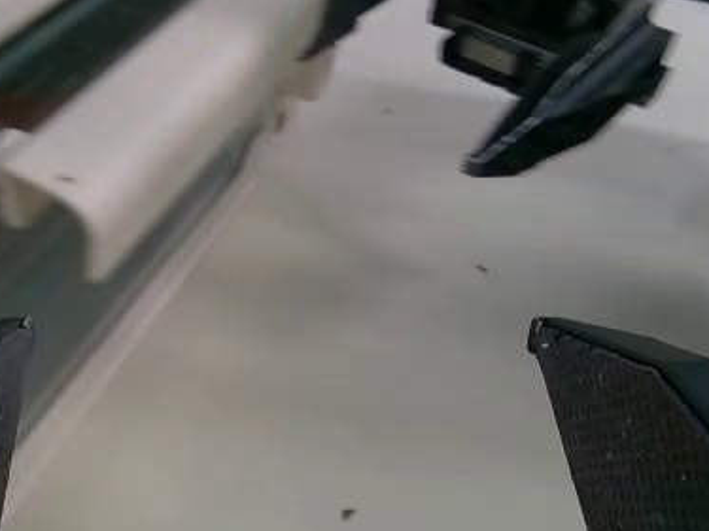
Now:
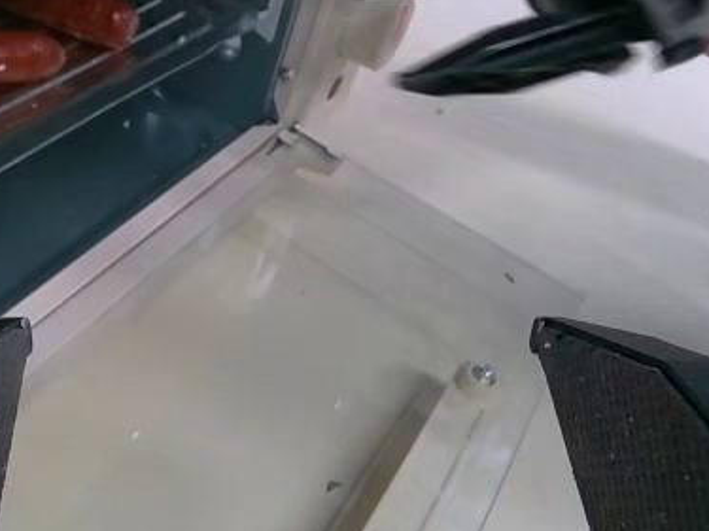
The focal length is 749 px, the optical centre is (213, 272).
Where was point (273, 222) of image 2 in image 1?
[249, 265]
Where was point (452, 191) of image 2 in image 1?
[415, 192]
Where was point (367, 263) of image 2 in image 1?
[345, 286]
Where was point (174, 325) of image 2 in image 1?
[175, 392]
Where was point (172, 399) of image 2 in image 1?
[186, 465]
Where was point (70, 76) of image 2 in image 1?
hidden
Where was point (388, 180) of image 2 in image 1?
[352, 196]
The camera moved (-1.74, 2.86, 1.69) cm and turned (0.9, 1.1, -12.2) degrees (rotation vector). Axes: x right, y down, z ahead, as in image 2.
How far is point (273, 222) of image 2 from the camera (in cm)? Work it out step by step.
In image 1: (249, 265)
Lens distortion: small
Corrected for the turn = (249, 265) rotated by (-0.9, -1.1, 12.2) degrees = (234, 283)
Parallax in y = 283 - 222 = 61 px
Pixels from centre = 283 - 272 = 11 px
Depth = (focal length * move down - pixels from centre * move ahead) / parallax = (749 * 2.86 - 11 * 1.69) / 61 = (2142.14 - 18.59) / 61 = 2123.55 / 61 = 34.8 cm
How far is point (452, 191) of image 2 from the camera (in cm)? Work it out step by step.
In image 1: (415, 192)
Lens distortion: small
Corrected for the turn = (415, 192) rotated by (-0.9, -1.1, 12.2) degrees = (411, 247)
Parallax in y = 247 - 191 = 56 px
Pixels from centre = 247 - 272 = -25 px
Depth = (focal length * move down - pixels from centre * move ahead) / parallax = (749 * 2.86 - (-25) * 1.69) / 56 = (2142.14 - (-42.25)) / 56 = 2184.39 / 56 = 39.0 cm
